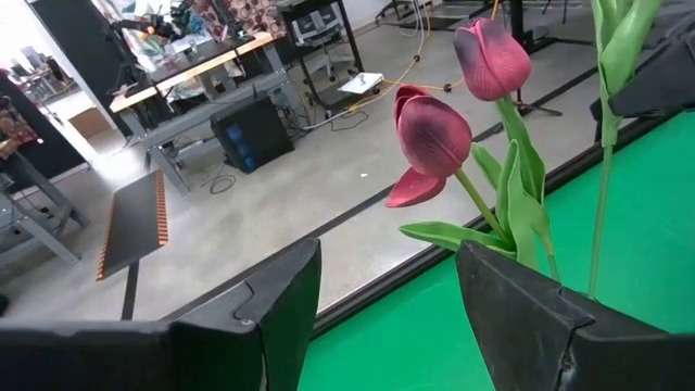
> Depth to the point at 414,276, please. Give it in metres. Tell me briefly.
The depth of the point at 414,276 is 0.468 m.
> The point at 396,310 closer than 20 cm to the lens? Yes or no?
No
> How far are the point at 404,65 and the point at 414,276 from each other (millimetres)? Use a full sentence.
In the real scene, the point at 404,65 and the point at 414,276 are separated by 3077 mm, point to point.
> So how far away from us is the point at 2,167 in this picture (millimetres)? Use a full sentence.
Measured from the camera, the point at 2,167 is 2446 mm away.
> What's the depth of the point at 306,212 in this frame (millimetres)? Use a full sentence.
From the lens, the point at 306,212 is about 2045 mm away.
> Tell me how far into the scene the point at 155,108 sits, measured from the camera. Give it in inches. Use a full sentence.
The distance between the lens and the point at 155,108 is 97.9 in.
